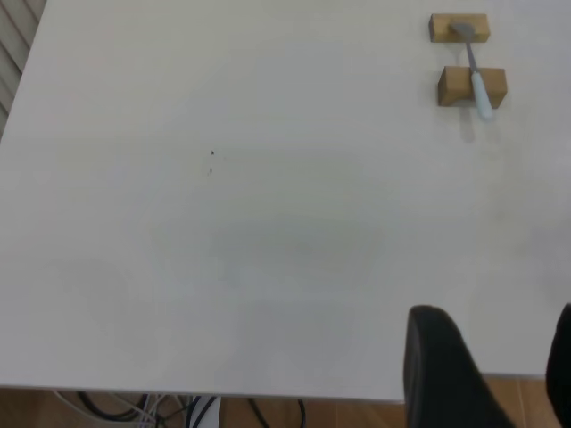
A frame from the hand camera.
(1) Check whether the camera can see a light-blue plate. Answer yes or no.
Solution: no
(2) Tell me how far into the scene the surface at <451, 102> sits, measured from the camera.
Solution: 57.2 cm
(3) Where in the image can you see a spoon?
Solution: <475, 77>
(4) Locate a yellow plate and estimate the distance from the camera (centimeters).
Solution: I can't see the yellow plate here.
